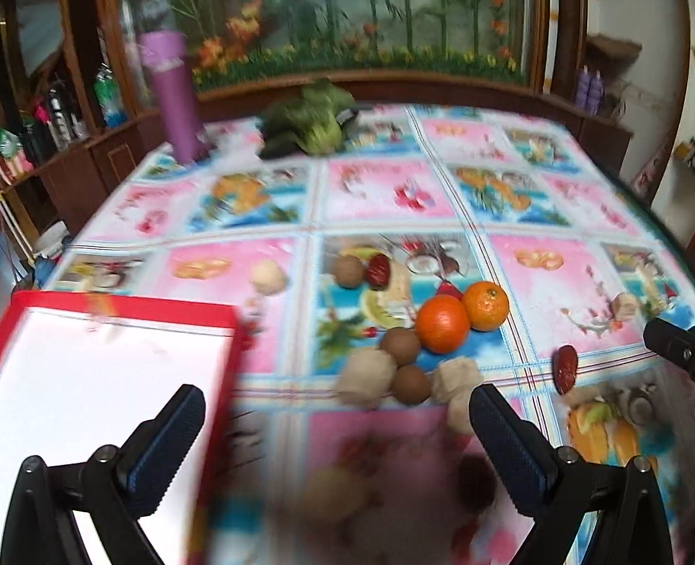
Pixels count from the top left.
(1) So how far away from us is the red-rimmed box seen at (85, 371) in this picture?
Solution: 15.8 cm
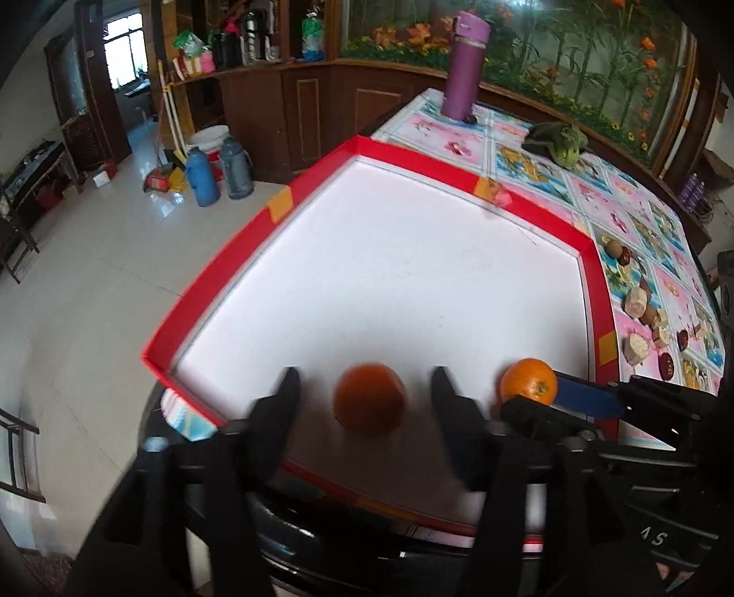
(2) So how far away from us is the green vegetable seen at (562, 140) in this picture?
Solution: 32.0 cm
